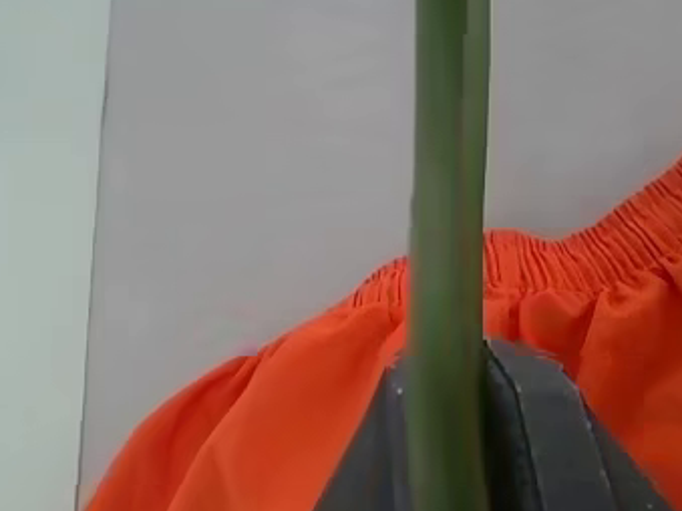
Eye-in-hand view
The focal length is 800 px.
How far away does point (x=61, y=415) sit from the point where this was shot? 11.7 in.
Point (x=161, y=282) — depth? 12.1 in.
what is distance of point (x=439, y=260) to the camera 2.9 in.
How far away does point (x=668, y=393) sit from the point where this was shot? 7.3 in.
Which is at a greater distance from the camera, point (x=435, y=296) or point (x=27, y=15)? Point (x=27, y=15).
What is the depth value of point (x=560, y=417)? 2.7 in.
What is the Euclidean distance between point (x=161, y=282) and point (x=27, y=15)? 8.0 in.
